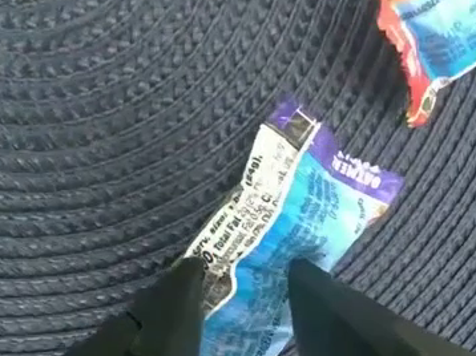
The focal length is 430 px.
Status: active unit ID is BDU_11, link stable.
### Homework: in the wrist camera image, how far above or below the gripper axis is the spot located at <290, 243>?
0.4 inches up.

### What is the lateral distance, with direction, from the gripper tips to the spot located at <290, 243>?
0.4 inches right.

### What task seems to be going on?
picking up or placing an item

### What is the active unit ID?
BDU_11

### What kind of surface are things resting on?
a dark woven mat

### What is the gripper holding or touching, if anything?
a blue and white wrapped snack

